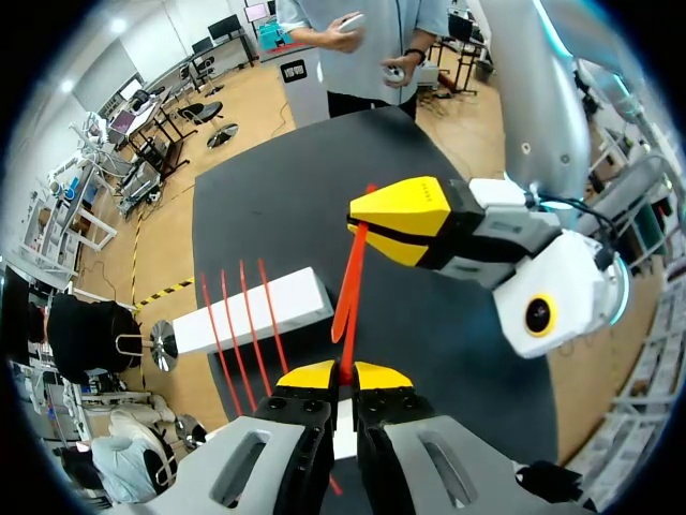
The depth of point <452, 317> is 38.5 cm.
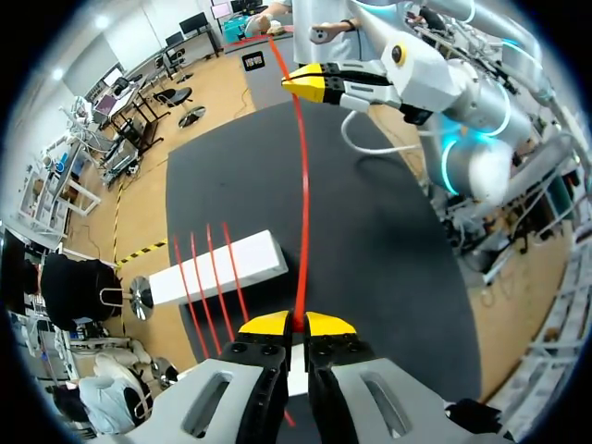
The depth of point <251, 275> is 30.5 cm.
